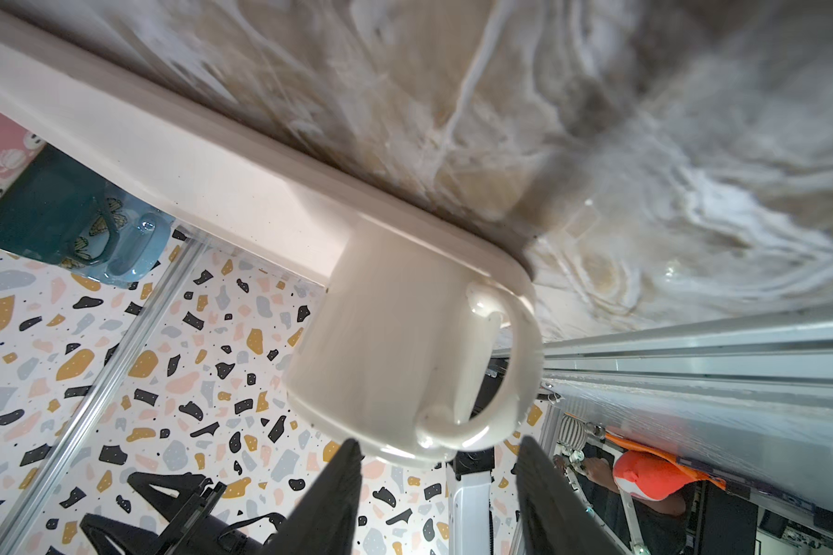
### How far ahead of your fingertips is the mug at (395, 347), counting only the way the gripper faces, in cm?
2.6

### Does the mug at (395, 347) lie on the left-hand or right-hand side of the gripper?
left

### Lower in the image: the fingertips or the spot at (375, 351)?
the fingertips

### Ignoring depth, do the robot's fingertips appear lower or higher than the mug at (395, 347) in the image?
lower

